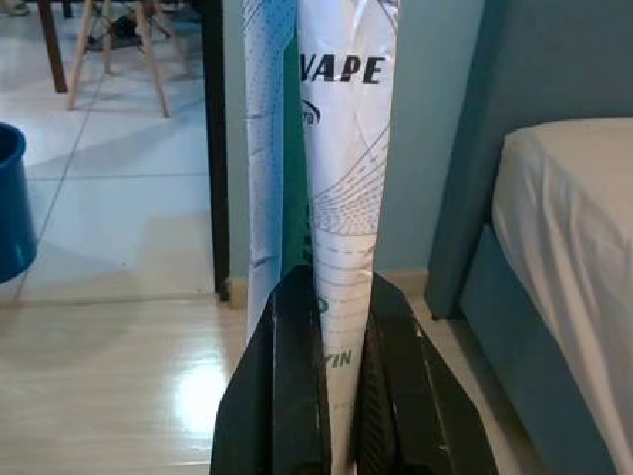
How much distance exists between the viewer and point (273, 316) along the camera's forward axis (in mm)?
76

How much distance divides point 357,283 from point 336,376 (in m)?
0.014

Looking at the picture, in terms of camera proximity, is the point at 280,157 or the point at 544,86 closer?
the point at 280,157

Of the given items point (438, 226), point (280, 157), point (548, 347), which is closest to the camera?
point (280, 157)

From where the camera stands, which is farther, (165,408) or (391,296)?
(165,408)

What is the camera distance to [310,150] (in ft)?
0.221

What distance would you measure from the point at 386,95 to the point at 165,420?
0.974 meters

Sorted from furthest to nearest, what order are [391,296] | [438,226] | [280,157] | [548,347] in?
1. [438,226]
2. [548,347]
3. [280,157]
4. [391,296]

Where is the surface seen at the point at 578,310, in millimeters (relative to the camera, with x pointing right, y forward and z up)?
(310, 718, -86)

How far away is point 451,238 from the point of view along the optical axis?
1058 millimetres

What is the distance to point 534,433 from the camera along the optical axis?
0.854m

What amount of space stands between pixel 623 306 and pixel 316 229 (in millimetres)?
676

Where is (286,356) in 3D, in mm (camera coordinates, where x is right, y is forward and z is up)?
(-4, 71, -14)

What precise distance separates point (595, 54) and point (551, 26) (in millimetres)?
91

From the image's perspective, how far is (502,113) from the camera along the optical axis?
3.000ft

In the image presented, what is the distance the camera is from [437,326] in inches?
46.10

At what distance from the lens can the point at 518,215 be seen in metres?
0.857

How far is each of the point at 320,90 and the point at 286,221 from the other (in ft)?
0.155

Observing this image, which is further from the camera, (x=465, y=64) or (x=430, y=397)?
(x=465, y=64)

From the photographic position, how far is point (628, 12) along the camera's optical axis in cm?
85.5

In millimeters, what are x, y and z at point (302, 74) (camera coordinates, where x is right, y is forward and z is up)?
(-2, 65, 18)

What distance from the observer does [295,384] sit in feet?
0.225

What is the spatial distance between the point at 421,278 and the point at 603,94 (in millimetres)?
472
